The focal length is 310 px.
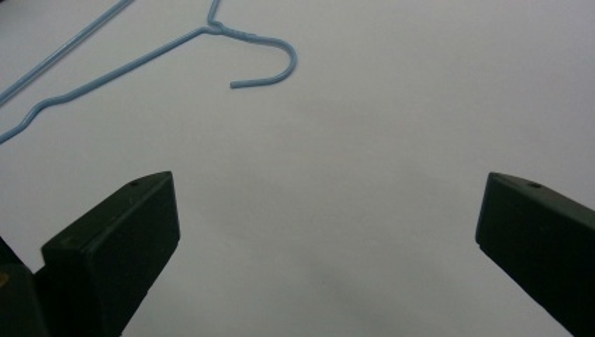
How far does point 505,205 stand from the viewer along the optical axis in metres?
0.08

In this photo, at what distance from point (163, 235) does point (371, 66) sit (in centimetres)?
20.7

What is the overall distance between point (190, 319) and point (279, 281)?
5.1 cm

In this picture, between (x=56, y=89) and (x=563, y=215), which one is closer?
(x=563, y=215)

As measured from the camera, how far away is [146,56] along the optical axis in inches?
10.25

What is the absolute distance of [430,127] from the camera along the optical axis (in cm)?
20.8

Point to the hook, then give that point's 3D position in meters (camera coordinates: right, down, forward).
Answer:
(293, 61), at (-0.002, -0.086, 0.246)

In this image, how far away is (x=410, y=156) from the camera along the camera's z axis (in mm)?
198

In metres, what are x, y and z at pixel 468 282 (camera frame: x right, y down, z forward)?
(0.090, 0.061, 0.160)

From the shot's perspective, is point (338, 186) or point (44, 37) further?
point (44, 37)

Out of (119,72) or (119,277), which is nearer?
(119,277)

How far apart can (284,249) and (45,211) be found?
15.8cm

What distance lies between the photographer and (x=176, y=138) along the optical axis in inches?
8.58

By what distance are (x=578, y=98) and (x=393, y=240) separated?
0.17 m

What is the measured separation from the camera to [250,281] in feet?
0.55

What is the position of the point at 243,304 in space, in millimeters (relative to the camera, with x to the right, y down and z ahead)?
(-29, 73, 162)

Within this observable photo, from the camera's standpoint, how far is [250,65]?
0.25 m

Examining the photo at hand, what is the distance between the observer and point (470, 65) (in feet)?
0.77
